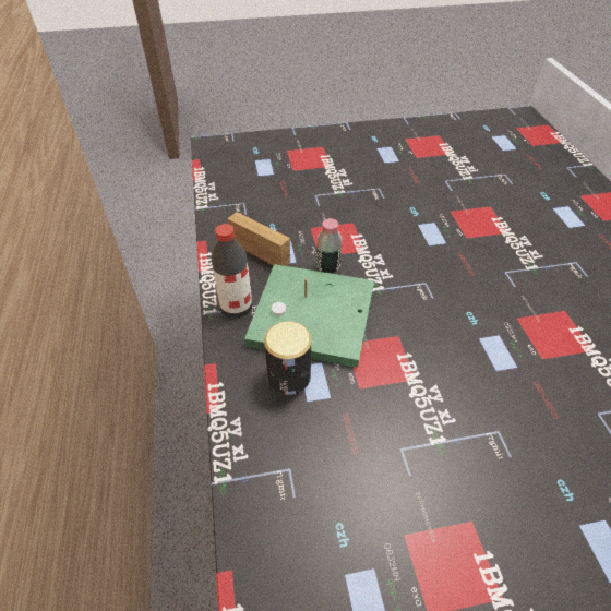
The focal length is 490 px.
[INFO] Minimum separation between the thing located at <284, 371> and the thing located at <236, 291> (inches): 5.0
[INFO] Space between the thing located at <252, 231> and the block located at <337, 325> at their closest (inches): 0.4
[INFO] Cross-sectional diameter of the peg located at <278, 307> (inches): 1.1
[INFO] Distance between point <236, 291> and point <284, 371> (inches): 7.6
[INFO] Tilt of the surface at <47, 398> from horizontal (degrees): 90
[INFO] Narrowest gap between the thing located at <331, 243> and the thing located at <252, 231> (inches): 2.2
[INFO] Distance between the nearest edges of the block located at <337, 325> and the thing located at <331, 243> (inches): 0.3
